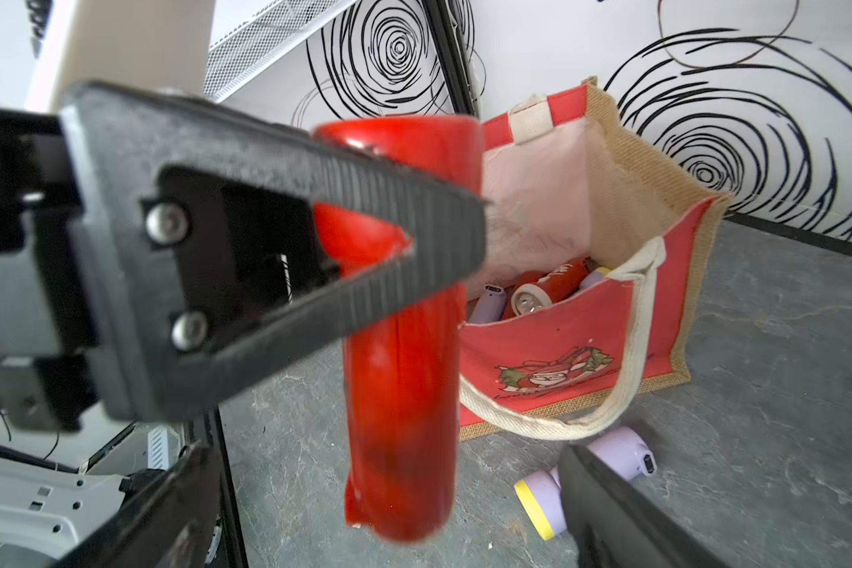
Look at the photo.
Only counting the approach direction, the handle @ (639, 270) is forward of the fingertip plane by 0.122 m.
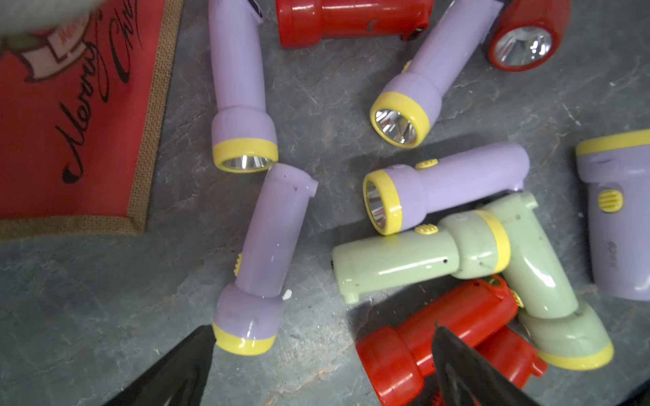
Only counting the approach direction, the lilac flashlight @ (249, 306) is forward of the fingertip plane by 0.043 m.
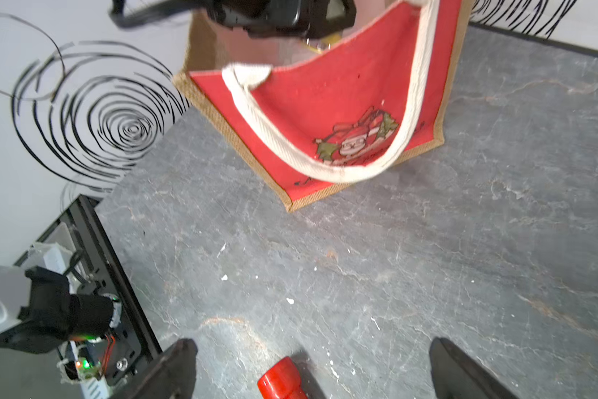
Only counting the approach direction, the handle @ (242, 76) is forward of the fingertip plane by 0.125 m.
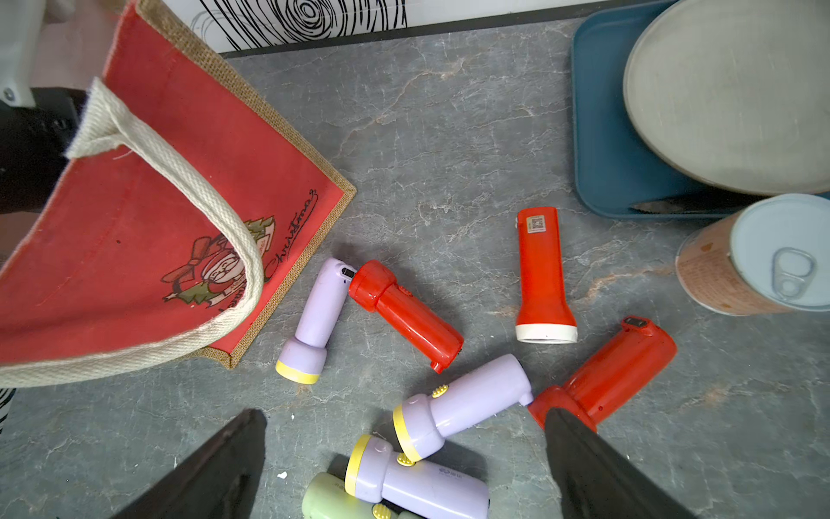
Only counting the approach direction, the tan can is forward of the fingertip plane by 0.116 m.
